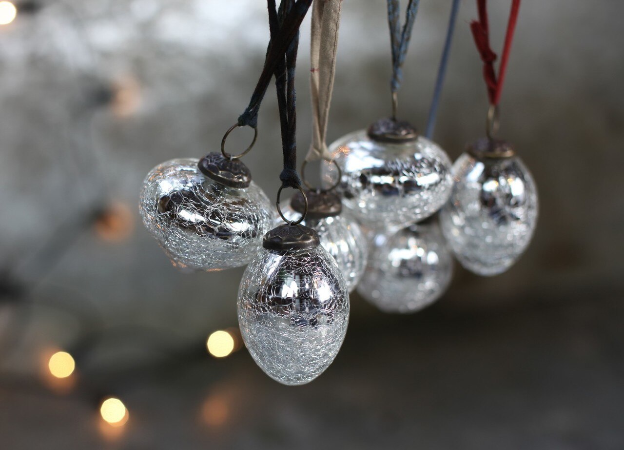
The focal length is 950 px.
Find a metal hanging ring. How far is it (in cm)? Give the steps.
Position in the image: (318, 189)
Endpoints: (301, 177), (340, 178)
Size in pixels = sqrt((340 - 301)^2 + (178 - 177)^2) = 39 px
Real size ≈ 1.5 cm
Depth = focal length * real size / size in pixels = 950 * 1.5 / 39 = 36.5 cm
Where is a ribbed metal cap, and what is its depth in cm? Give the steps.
Position in the image: (291, 238)
Endpoints: (263, 240), (319, 237)
Size in pixels = sqrt((319 - 263)^2 + (240 - 237)^2) = 56 px
Real size ≈ 1.8 cm
Depth = focal length * real size / size in pixels = 950 * 1.8 / 56 = 30.5 cm
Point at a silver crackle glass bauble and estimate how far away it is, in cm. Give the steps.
Position in the image: (292, 305)
Endpoints: (291, 225), (294, 384)
Size in pixels = sqrt((294 - 291)^2 + (384 - 225)^2) = 159 px
Real size ≈ 5.1 cm
Depth = focal length * real size / size in pixels = 950 * 5.1 / 159 = 30.5 cm
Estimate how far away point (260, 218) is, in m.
0.325
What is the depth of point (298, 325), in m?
0.302
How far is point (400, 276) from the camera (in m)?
0.432
